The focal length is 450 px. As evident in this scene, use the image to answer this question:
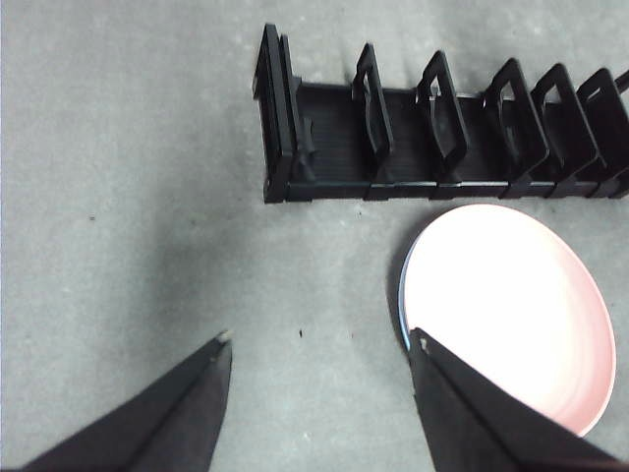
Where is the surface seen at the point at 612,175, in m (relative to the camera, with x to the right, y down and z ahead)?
(0.295, -0.062, 0.454)

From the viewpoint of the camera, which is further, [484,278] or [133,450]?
[484,278]

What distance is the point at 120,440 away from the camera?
0.074m

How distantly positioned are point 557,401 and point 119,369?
0.347m

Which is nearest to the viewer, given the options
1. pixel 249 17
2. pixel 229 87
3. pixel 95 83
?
pixel 95 83

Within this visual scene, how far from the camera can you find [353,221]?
1.309 feet

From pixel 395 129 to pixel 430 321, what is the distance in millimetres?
185

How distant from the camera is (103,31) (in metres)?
0.401

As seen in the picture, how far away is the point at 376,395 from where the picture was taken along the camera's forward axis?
1.143 ft

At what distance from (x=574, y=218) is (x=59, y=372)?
484 mm

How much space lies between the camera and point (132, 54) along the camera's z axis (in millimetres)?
401

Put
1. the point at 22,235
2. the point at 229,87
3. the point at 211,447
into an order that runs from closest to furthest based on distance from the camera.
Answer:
the point at 211,447 → the point at 22,235 → the point at 229,87

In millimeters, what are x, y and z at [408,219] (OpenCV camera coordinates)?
(81, -16, 416)

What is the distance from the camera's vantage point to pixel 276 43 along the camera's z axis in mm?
347

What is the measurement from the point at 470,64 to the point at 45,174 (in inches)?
17.44

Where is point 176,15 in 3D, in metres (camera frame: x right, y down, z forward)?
(-0.139, -0.212, 0.429)

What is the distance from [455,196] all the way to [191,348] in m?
0.276

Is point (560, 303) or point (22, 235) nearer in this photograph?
point (22, 235)

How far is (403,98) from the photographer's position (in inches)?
17.60

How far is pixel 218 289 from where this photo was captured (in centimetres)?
34.5

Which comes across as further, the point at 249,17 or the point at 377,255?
the point at 249,17

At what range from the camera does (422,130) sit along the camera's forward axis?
43.9cm

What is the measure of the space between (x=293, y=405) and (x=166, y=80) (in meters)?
0.298
